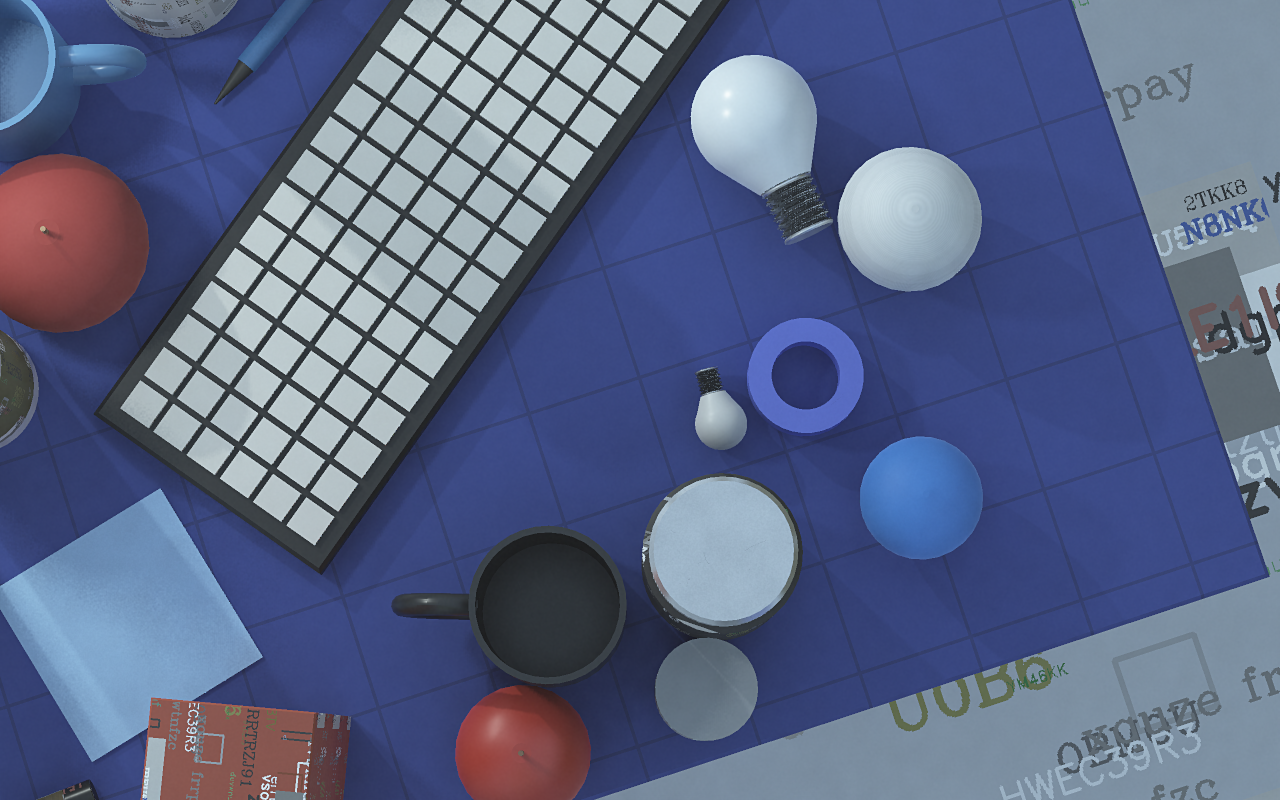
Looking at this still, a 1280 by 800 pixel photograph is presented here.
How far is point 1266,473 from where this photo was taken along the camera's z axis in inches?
94.51

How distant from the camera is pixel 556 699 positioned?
1705 millimetres

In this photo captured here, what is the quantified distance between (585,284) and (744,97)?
122mm

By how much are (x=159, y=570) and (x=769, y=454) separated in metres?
0.291

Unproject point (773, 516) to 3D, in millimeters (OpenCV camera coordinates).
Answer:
(58, 50, 1618)

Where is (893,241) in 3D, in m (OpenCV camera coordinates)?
(0.115, -0.072, 1.703)

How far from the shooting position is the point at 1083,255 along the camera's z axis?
1.765 m

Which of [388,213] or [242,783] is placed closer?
[242,783]

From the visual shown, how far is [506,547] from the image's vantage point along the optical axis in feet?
5.481

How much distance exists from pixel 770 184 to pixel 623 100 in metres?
0.084

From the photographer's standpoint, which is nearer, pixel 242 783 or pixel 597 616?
pixel 242 783

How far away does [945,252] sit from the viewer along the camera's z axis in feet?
5.602

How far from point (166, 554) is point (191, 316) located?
4.41 inches

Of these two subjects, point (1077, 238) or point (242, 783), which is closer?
point (242, 783)

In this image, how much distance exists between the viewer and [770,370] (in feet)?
5.710

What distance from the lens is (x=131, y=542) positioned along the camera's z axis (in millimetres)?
1749

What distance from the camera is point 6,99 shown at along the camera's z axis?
176.6 centimetres

